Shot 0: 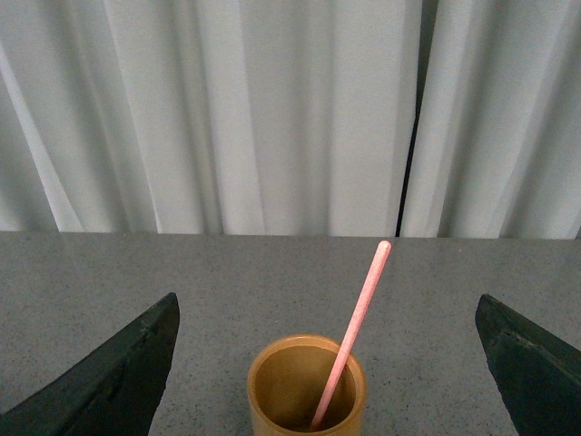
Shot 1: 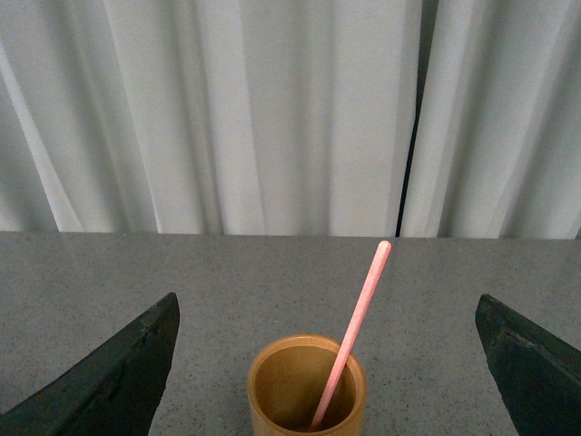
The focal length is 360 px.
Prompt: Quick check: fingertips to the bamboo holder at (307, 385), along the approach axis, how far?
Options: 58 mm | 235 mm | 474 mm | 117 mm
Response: 117 mm

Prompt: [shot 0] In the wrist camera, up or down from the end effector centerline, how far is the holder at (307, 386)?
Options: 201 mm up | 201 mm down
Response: 201 mm down

